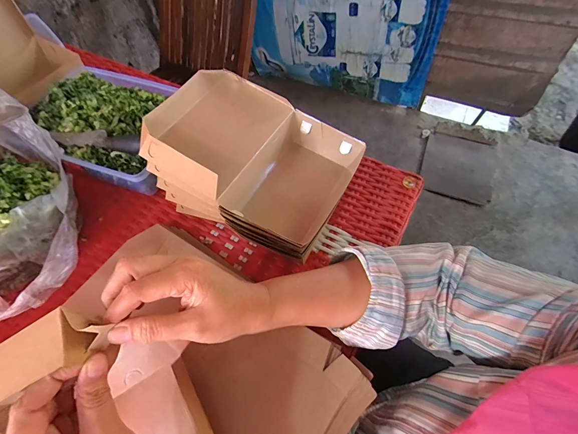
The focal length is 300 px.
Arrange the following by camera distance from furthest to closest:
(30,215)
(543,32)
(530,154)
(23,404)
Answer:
(530,154)
(543,32)
(30,215)
(23,404)

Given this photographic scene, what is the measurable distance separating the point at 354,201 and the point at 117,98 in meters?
0.383

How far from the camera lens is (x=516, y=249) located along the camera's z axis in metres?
1.271

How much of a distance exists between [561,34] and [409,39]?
2.435 ft

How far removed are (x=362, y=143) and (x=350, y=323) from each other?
0.754ft

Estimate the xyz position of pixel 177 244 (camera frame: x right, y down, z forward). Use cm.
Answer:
(-14.8, 3.6, 39.6)

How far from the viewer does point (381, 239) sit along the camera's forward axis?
408mm

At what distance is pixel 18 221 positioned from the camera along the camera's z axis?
13.26 inches

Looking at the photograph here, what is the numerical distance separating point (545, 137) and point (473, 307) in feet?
7.792

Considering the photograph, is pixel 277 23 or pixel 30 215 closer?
pixel 30 215

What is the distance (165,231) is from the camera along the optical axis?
404mm

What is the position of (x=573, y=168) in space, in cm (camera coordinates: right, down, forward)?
(152.9, -26.3, 160.2)

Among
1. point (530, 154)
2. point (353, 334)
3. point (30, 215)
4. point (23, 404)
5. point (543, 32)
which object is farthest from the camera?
point (530, 154)

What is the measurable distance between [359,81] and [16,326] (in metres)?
1.676

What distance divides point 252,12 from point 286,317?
1013 millimetres

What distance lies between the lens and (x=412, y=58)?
1.435 meters

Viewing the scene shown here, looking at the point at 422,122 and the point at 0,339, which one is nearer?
the point at 0,339

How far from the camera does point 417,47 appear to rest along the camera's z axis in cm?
138.0

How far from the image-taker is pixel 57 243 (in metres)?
0.330

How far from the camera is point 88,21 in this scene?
1.139 metres

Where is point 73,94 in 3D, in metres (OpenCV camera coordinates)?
(-0.330, -0.187, 0.455)

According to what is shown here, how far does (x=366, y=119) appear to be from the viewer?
155.7 centimetres

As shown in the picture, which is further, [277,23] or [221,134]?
[277,23]
